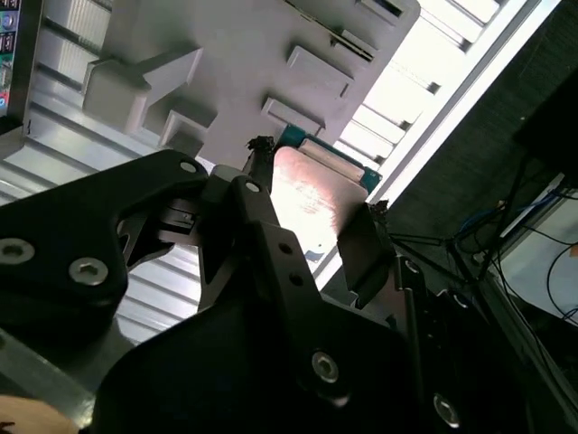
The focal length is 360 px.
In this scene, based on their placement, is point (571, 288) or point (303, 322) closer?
point (303, 322)

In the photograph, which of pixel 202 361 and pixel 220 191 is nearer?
pixel 202 361

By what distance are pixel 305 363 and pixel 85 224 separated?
0.168 ft

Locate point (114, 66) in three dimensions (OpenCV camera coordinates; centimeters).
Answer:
(-9.2, -7.9, 18.9)

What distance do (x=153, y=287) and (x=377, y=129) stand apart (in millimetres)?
329

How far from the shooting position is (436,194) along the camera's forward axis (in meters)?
1.280

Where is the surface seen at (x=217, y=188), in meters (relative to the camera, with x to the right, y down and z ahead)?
(-0.021, -0.008, 0.110)

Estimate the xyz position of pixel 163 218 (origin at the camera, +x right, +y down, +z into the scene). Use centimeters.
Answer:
(-3.4, 0.1, 10.0)

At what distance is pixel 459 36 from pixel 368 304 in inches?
10.90

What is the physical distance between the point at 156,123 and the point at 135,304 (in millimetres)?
253

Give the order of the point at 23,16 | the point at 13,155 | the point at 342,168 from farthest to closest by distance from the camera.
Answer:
the point at 13,155 > the point at 23,16 > the point at 342,168

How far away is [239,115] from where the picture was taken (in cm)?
32.9

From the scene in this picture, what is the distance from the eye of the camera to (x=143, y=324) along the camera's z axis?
1.604 feet

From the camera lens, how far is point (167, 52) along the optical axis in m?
0.251

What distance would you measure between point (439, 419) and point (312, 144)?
102 mm

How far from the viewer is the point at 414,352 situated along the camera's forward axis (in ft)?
0.253

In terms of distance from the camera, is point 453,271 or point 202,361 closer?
point 202,361

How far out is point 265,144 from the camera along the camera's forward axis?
0.458 feet

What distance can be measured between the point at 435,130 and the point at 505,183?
109.7cm

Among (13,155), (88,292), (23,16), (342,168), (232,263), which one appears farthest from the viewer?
(13,155)

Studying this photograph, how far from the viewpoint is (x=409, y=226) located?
4.437 feet

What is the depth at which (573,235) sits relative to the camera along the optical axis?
1.180 meters

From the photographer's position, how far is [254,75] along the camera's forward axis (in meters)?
0.310
